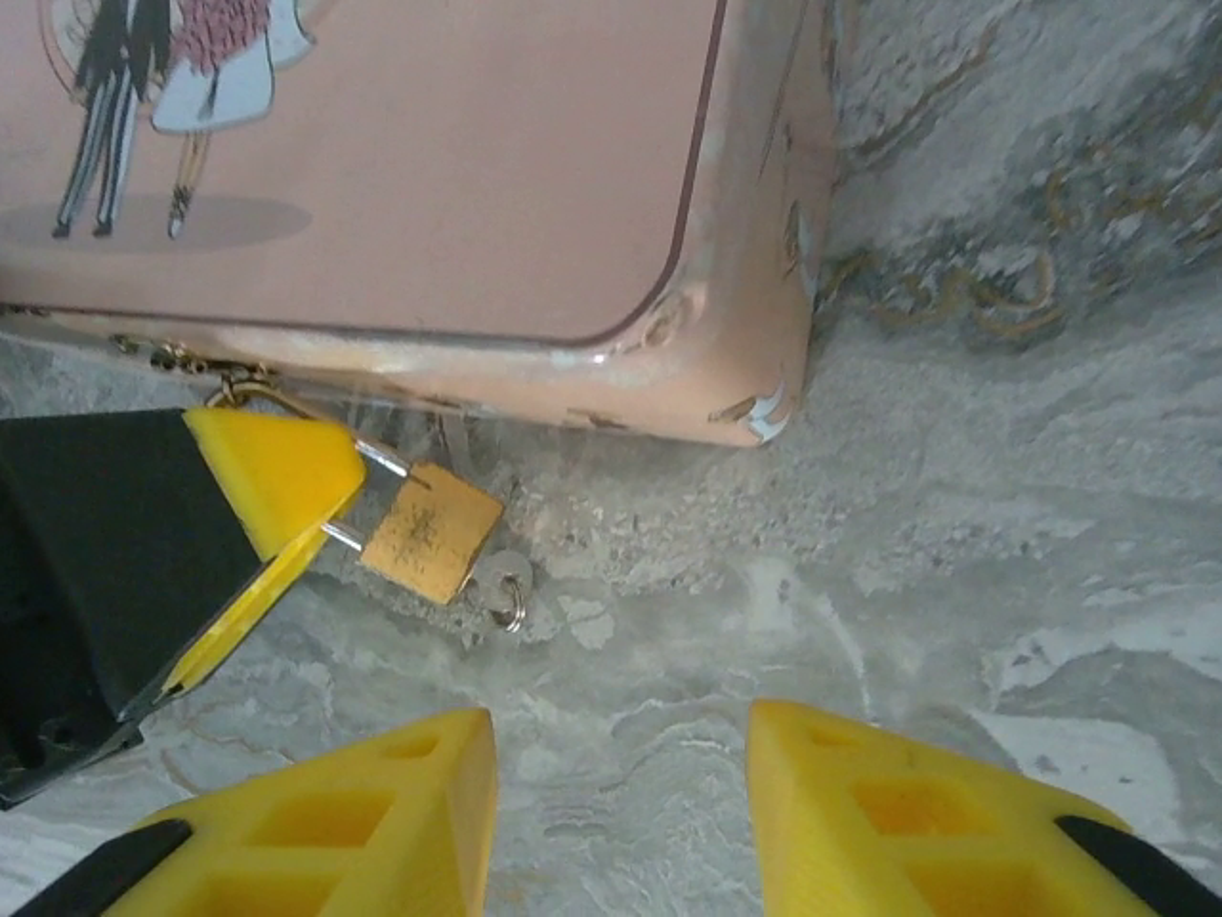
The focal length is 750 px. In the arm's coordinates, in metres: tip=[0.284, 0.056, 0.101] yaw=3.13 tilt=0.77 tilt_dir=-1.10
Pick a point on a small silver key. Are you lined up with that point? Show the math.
Small silver key: pixel (501, 585)
Going straight down, the gripper lands at: (775, 689)
Error right in the picture ≈ -0.072 m
Error up in the picture ≈ 0.026 m
Picture right, in the arm's axes = (cos(yaw), sin(yaw)) = (cos(3.13), sin(3.13)) = (-1.000, 0.012)
Picture up, in the arm's axes = (-sin(yaw), cos(yaw)) = (-0.012, -1.000)
Move = error right * picture right + error up * picture up = -0.072 * (-1.000, 0.012) + 0.026 * (-0.012, -1.000) = (0.072, -0.027) m
Goal = tip + move = (0.284, 0.056) + (0.072, -0.027) = (0.356, 0.029) m
Length of the move = sqrt(0.072^2 + (-0.027)^2) = 0.077 m
Lined up (within 0.02 m)? 0.077 >= 0.02, so no
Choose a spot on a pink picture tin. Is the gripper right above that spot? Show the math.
Pink picture tin: pixel (440, 191)
Going straight down, the gripper lands at: (775, 689)
Error right in the picture ≈ -0.026 m
Error up in the picture ≈ 0.081 m
Picture right, in the arm's axes = (cos(yaw), sin(yaw)) = (cos(3.13), sin(3.13)) = (-1.000, 0.012)
Picture up, in the arm's axes = (-sin(yaw), cos(yaw)) = (-0.012, -1.000)
Move = error right * picture right + error up * picture up = -0.026 * (-1.000, 0.012) + 0.081 * (-0.012, -1.000) = (0.025, -0.081) m
Goal = tip + move = (0.284, 0.056) + (0.025, -0.081) = (0.309, -0.025) m
Length of the move = sqrt(0.025^2 + (-0.081)^2) = 0.085 m
Lined up (within 0.02 m)? 0.085 >= 0.02, so no
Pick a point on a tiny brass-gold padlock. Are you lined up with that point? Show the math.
Tiny brass-gold padlock: pixel (432, 532)
Going straight down, the gripper lands at: (775, 689)
Error right in the picture ≈ -0.075 m
Error up in the picture ≈ 0.038 m
Picture right, in the arm's axes = (cos(yaw), sin(yaw)) = (cos(3.13), sin(3.13)) = (-1.000, 0.012)
Picture up, in the arm's axes = (-sin(yaw), cos(yaw)) = (-0.012, -1.000)
Move = error right * picture right + error up * picture up = -0.075 * (-1.000, 0.012) + 0.038 * (-0.012, -1.000) = (0.075, -0.039) m
Goal = tip + move = (0.284, 0.056) + (0.075, -0.039) = (0.359, 0.017) m
Length of the move = sqrt(0.075^2 + (-0.039)^2) = 0.085 m
Lined up (within 0.02 m)? 0.085 >= 0.02, so no
